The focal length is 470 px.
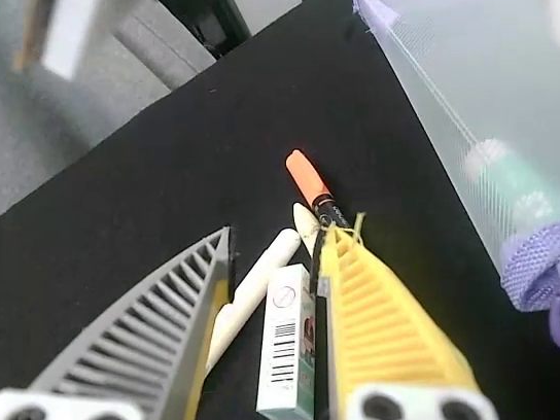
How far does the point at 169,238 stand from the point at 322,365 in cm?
14.1

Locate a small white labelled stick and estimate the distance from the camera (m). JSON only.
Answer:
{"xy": [287, 348], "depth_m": 0.184}

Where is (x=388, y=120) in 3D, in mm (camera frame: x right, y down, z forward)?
(62, -51, 269)

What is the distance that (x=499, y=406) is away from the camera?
5.97 inches

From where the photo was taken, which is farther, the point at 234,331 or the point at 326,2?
the point at 326,2

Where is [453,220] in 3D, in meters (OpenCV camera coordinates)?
(0.078, 0.005, 0.212)

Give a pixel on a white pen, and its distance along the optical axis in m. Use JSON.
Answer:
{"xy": [254, 285], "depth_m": 0.210}

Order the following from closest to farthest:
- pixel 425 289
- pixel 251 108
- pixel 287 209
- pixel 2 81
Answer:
pixel 425 289
pixel 287 209
pixel 251 108
pixel 2 81

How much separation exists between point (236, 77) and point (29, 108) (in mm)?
259

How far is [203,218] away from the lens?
0.286 metres

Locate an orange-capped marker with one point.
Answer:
[313, 184]

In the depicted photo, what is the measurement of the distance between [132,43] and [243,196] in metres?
0.358

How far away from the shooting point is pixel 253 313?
219mm

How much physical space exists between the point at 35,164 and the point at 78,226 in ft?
0.674

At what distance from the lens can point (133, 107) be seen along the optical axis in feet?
1.764

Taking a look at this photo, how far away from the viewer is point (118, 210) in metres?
0.336

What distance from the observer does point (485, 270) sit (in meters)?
0.188

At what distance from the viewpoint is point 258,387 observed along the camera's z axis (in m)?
0.196

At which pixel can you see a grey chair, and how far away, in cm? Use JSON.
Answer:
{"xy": [19, 123], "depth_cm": 49.3}

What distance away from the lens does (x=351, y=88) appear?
0.992 feet

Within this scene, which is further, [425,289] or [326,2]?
[326,2]
